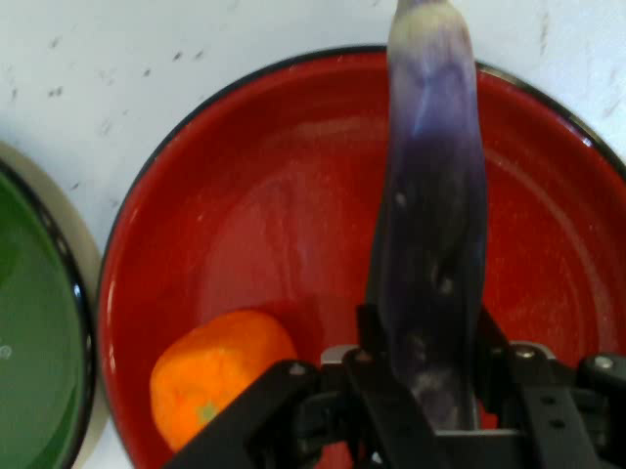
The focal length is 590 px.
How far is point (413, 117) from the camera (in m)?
0.16
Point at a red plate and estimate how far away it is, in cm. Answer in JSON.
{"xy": [255, 205], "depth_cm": 28.2}
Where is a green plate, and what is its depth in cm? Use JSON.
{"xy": [29, 333], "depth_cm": 32.3}
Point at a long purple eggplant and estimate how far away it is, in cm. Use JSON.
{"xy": [430, 225], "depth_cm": 15.9}
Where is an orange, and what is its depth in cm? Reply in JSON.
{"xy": [217, 373], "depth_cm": 24.4}
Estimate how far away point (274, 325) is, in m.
0.28
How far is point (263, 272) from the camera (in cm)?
28.6
